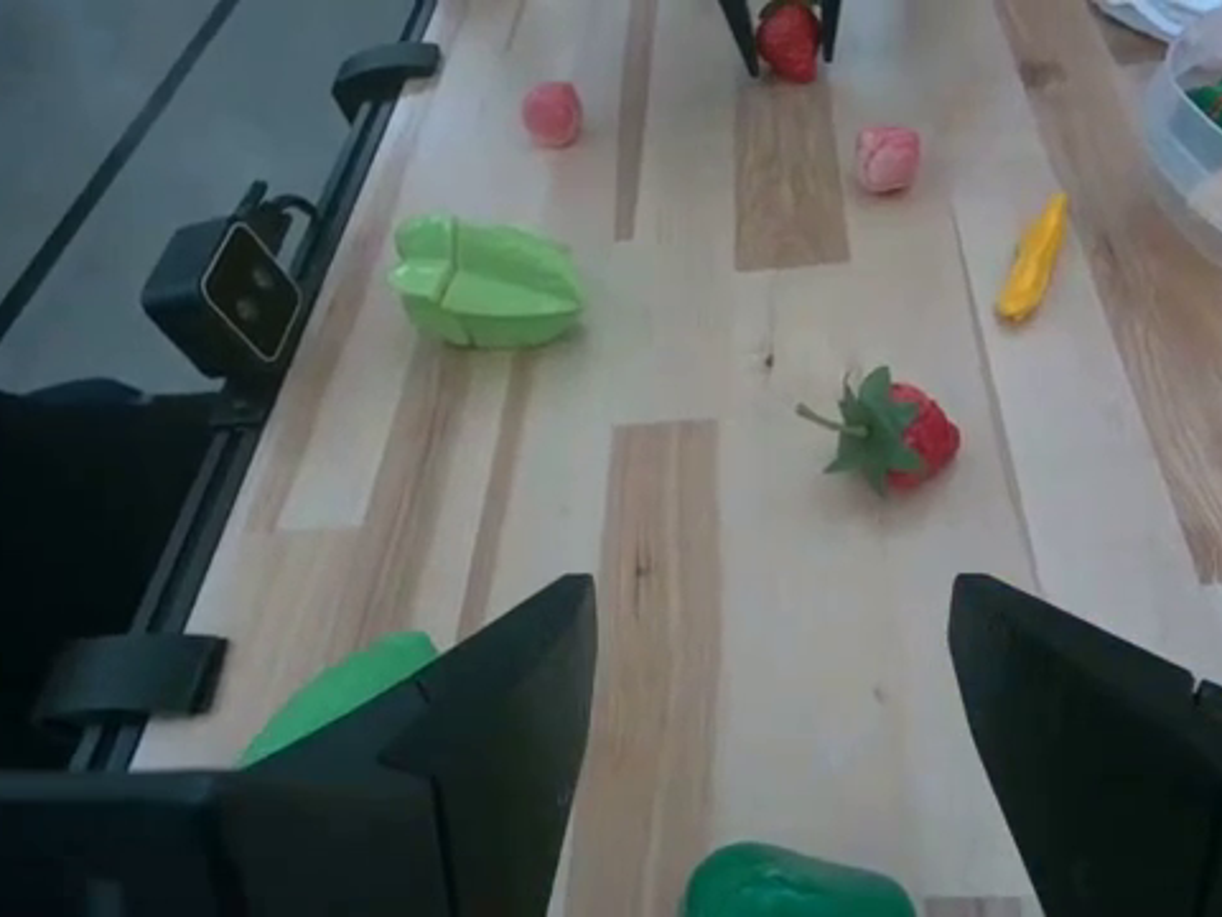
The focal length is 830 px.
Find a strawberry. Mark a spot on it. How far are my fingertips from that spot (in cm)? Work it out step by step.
Where the fingertips would meet: at (776, 609), depth ≈ 10.9 cm
Strawberry: at (894, 431), depth ≈ 24.6 cm
Forward = object depth − fingertip depth = 24.6 − 10.9 = 13.7 cm
Right of the fingertips ≈ 4.9 cm
Down from the fingertips ≈ -2.9 cm
Straight-line distance = √(forward² + right² + down²) = √(13.7² + 4.9² + (-2.9)²) = 14.8 cm
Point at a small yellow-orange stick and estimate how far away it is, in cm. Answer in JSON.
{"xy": [1042, 238], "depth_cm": 30.9}
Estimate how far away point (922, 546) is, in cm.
25.2
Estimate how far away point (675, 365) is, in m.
0.308
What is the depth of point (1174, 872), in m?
0.064
